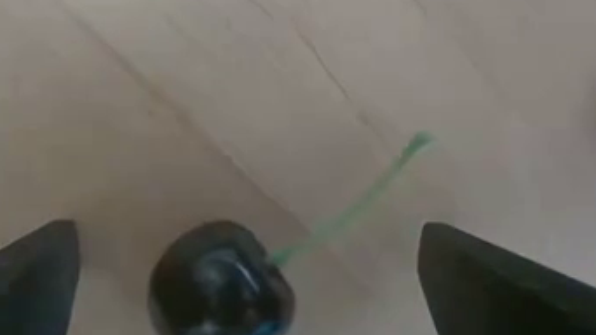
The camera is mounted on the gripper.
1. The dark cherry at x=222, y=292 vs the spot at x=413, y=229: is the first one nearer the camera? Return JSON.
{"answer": true}
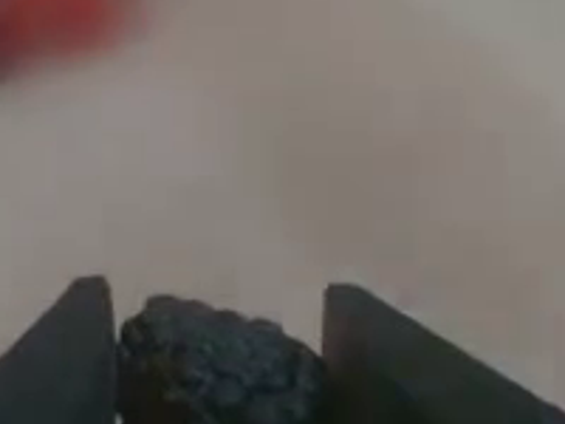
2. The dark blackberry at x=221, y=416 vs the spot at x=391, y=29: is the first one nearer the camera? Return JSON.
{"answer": true}
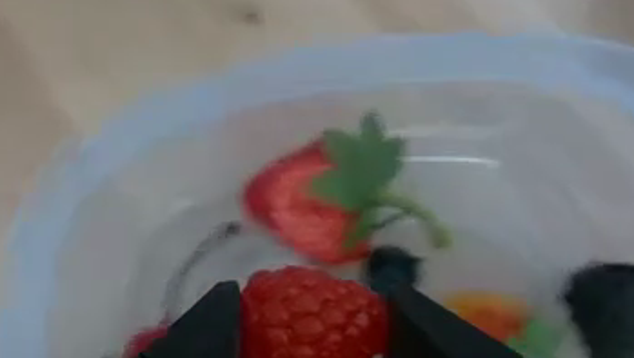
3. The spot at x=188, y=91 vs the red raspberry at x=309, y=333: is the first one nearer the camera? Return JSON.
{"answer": false}
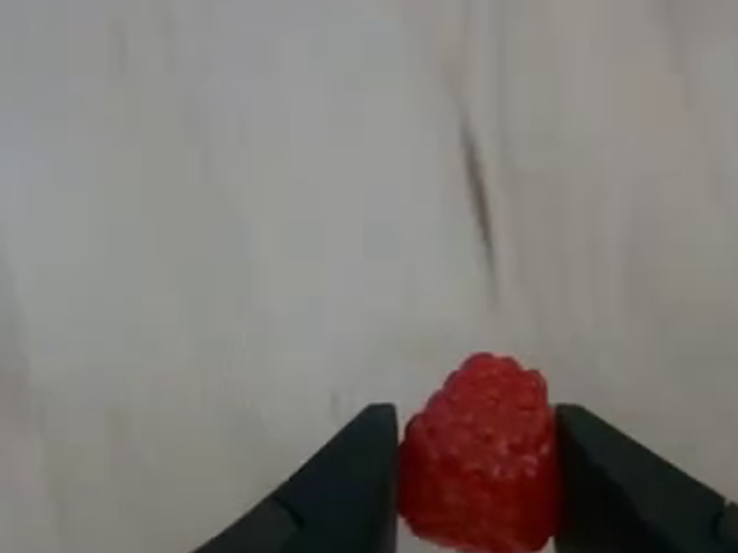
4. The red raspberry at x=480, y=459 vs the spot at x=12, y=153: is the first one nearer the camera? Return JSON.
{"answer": true}
